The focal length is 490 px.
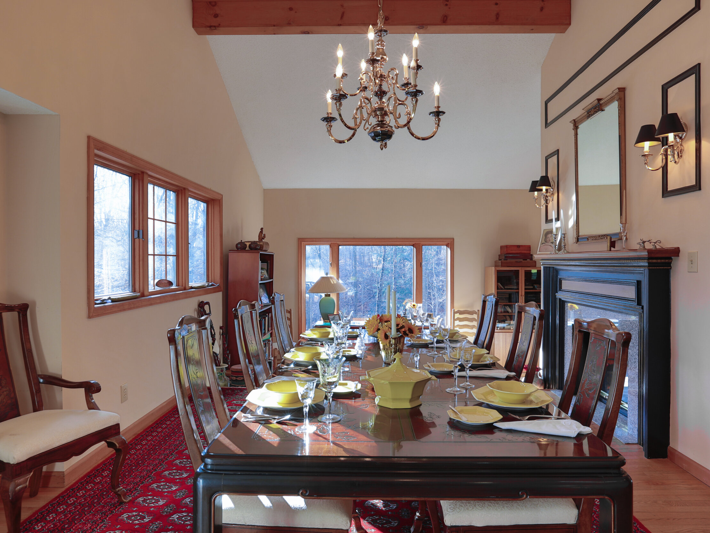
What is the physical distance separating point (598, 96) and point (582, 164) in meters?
0.52

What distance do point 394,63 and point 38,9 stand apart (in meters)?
3.31

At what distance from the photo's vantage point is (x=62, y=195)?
2.62 m

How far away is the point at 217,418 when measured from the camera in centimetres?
210

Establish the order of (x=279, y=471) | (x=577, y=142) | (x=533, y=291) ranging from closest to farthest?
1. (x=279, y=471)
2. (x=577, y=142)
3. (x=533, y=291)

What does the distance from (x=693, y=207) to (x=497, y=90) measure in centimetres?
294

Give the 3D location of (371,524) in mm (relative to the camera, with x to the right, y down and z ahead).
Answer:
(73, 1160, 2223)

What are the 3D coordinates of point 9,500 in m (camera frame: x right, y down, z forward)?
(-1.38, 0.93, 1.97)

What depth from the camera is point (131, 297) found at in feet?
11.2

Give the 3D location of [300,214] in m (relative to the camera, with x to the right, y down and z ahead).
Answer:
(-0.79, -0.75, 7.09)

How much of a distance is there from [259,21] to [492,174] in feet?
12.0

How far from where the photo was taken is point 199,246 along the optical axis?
5007 millimetres

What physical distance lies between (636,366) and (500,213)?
13.3 feet

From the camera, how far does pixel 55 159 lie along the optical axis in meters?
2.60

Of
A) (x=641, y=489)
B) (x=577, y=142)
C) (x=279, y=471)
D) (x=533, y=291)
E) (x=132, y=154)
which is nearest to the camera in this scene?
(x=279, y=471)

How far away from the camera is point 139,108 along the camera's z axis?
345cm

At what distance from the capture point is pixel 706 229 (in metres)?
2.61

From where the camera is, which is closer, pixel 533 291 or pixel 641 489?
pixel 641 489

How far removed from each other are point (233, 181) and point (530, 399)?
455 cm

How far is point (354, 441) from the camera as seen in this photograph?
4.78ft

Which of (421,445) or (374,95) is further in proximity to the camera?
(374,95)

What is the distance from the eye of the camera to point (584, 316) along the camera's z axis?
12.9 feet
